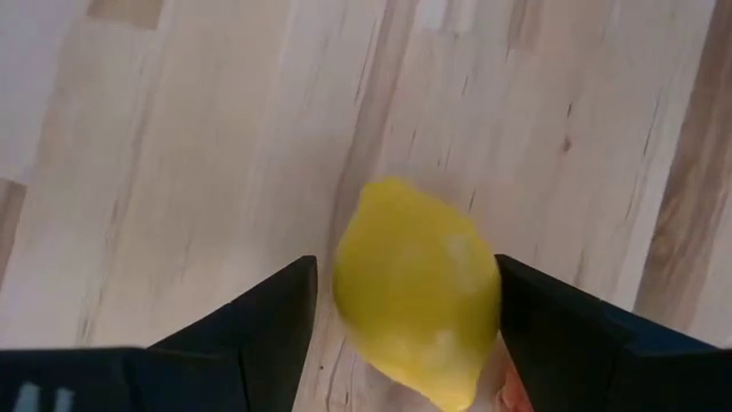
How far is the surface at (579, 380) from the yellow lemon near (418, 286) (centimetres)? Format: JSON

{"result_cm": 3.7}

Figure out whether the surface at (14, 64) or the yellow lemon near (418, 286) is nearer the camera. Format: JSON

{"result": "yellow lemon near (418, 286)"}

How far away does the surface at (675, 36) sit from the point where this was shot (centimetres)? Format: JSON

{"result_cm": 11.1}

Which is closest to the camera between the surface at (579, 380) and the surface at (86, 92)? Format: JSON

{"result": "surface at (579, 380)"}

I'm trying to figure out if the surface at (133, 275) or the surface at (390, 329) is closer to the camera. Which? Format: JSON

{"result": "surface at (390, 329)"}

What is the direct line distance between the surface at (133, 275) and the surface at (673, 214) (centimetres)? Format: JSON

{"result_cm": 18.1}

